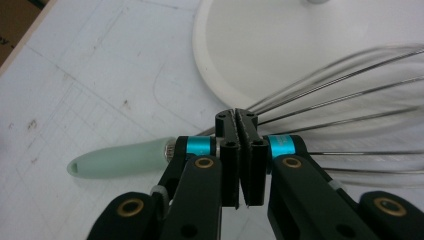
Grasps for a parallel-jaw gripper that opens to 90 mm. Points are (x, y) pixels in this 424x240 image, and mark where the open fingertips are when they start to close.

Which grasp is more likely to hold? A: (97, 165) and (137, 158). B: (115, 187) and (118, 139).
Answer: B

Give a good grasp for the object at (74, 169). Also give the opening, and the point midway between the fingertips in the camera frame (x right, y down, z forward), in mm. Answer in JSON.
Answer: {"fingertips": [[113, 190], [119, 137]], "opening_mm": 47, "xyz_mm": [-83, 38, 190]}

